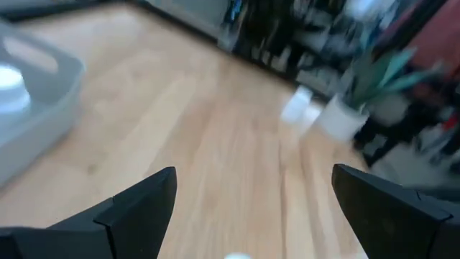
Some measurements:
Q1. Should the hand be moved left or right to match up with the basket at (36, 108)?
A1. Hmm, left.

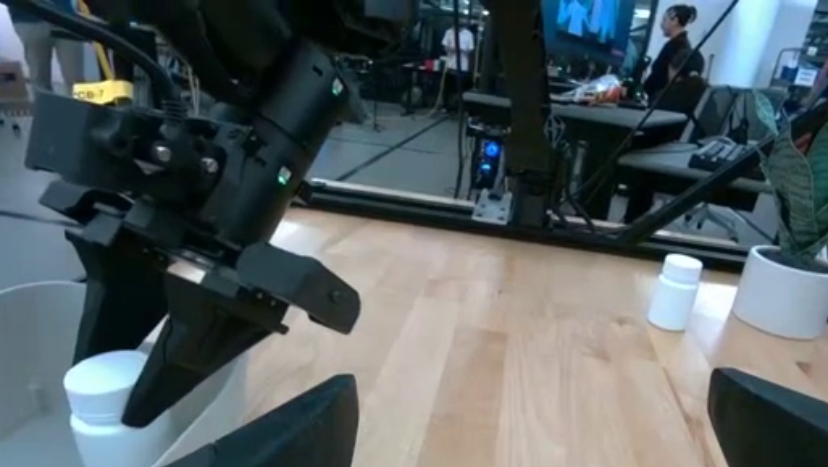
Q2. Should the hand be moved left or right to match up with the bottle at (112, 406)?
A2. Hmm, left.

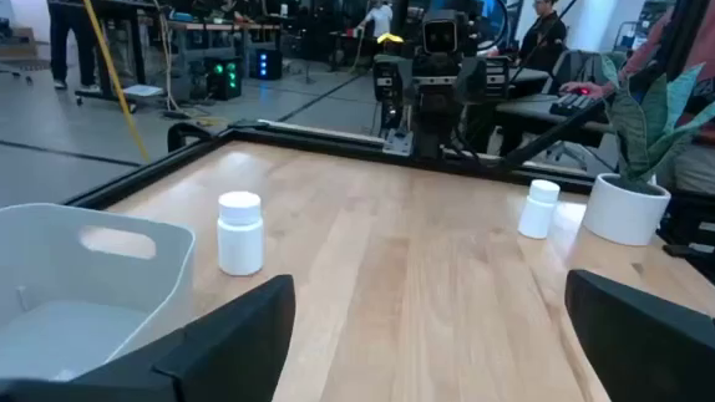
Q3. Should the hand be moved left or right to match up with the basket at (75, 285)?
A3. Hmm, left.

